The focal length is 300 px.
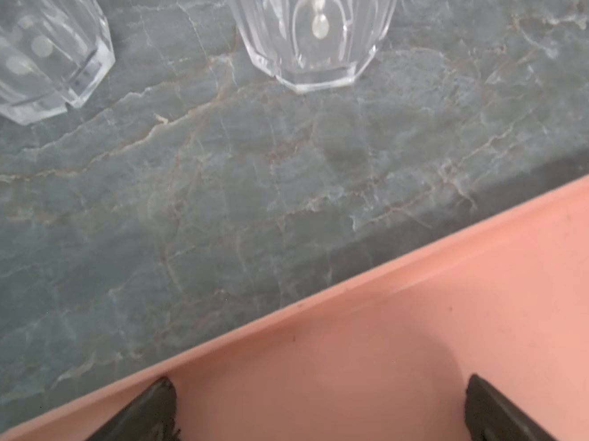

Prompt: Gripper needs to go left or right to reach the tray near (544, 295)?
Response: right

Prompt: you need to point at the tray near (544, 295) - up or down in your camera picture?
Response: up

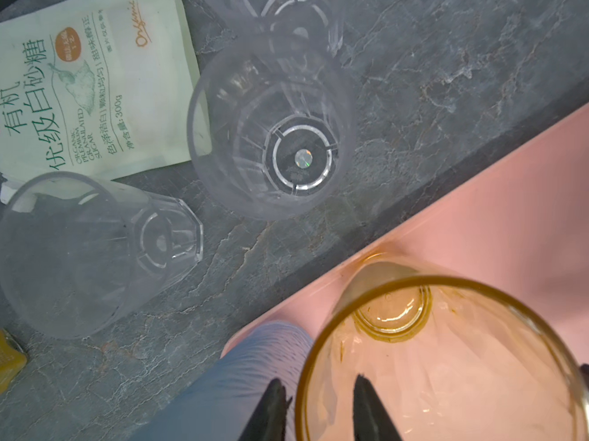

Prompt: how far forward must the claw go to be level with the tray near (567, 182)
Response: 13.2 cm

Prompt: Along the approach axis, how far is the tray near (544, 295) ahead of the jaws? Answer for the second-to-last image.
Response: 2.2 cm

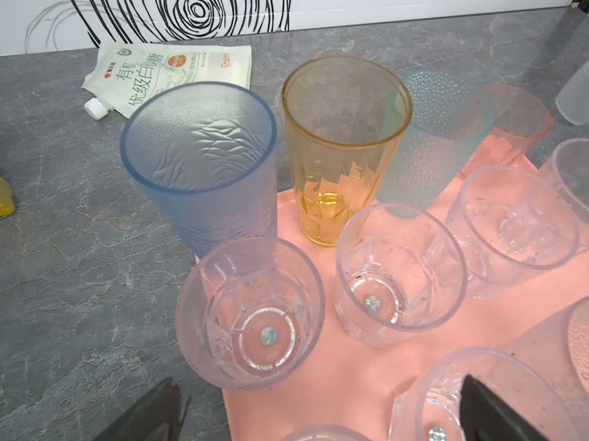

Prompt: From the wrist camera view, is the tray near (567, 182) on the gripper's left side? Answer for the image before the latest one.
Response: no

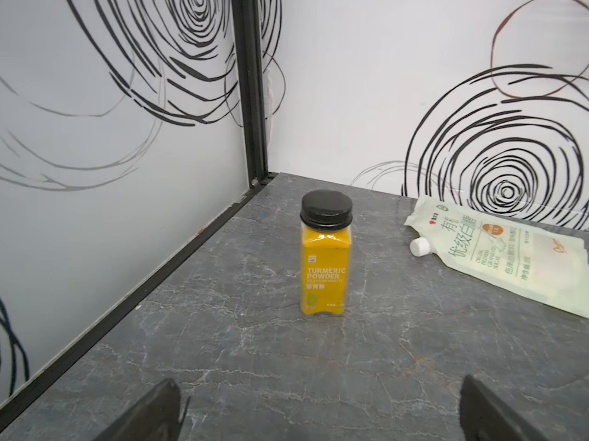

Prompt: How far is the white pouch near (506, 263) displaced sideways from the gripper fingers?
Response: right by 21.2 cm

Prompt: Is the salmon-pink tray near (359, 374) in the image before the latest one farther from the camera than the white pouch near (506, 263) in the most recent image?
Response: no

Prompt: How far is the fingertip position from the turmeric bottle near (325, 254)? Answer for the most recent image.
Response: 15.2 cm

